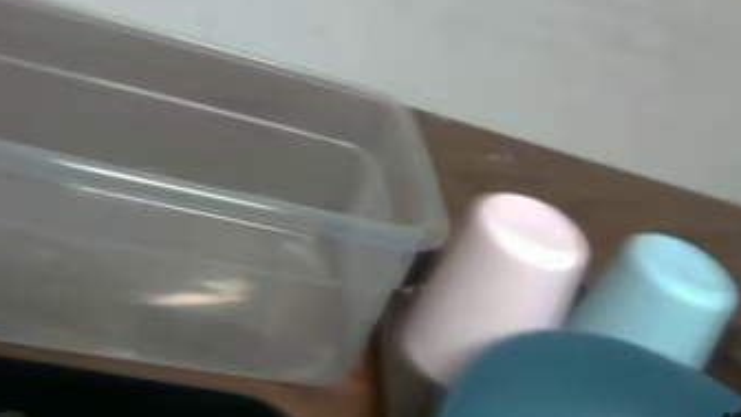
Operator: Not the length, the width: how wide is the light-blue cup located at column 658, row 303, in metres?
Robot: roughly 0.063 metres
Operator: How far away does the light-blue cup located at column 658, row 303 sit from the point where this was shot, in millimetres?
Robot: roughly 346 millimetres
